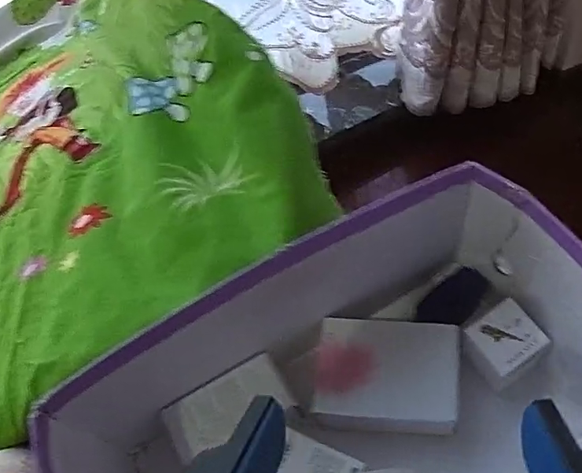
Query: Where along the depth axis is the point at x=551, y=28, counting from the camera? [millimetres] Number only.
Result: 950
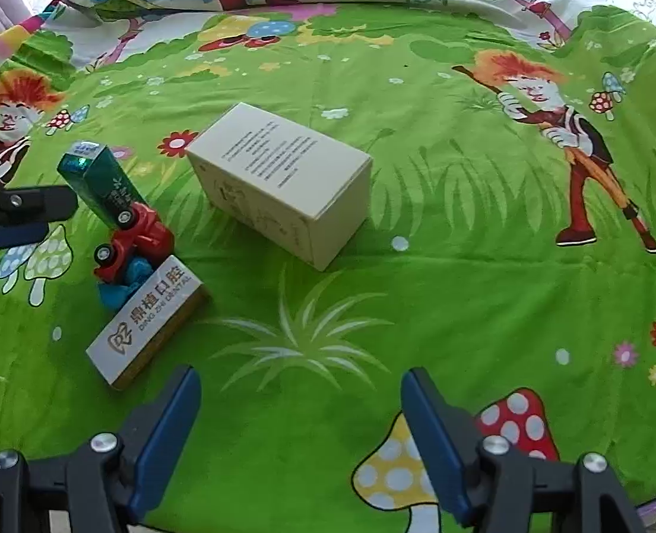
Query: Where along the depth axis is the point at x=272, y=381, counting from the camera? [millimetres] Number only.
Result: 180
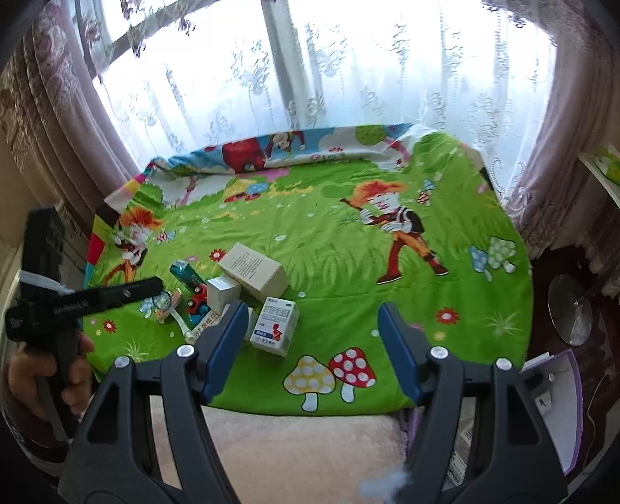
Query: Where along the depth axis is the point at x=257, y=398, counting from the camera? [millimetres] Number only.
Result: 252
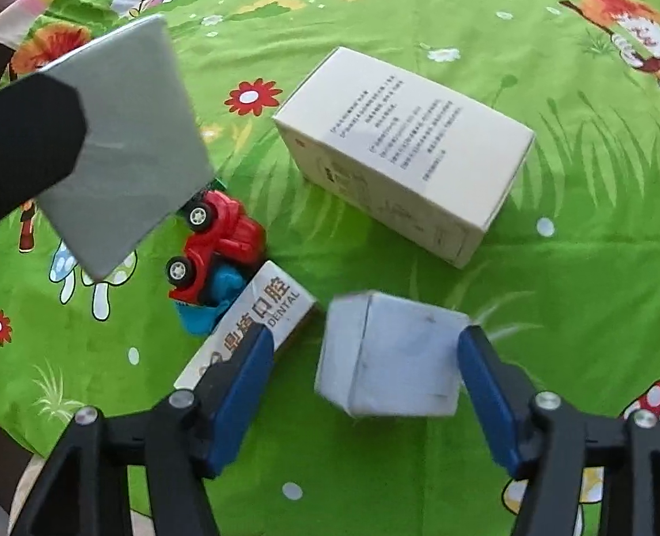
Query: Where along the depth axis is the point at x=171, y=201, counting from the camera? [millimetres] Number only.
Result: 73
